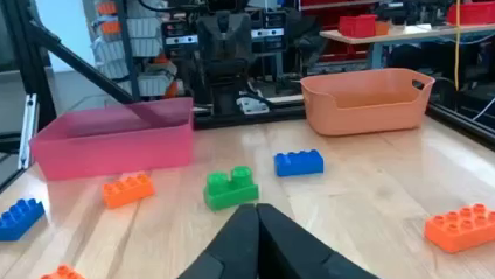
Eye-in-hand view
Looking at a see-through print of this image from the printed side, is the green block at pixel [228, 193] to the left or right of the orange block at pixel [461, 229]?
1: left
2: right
1
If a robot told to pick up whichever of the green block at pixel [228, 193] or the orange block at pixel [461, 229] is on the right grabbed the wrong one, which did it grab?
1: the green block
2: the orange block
1
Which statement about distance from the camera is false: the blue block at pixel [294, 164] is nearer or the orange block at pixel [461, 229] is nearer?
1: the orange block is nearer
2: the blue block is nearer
2
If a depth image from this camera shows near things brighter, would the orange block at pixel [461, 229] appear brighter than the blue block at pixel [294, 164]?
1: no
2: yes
2
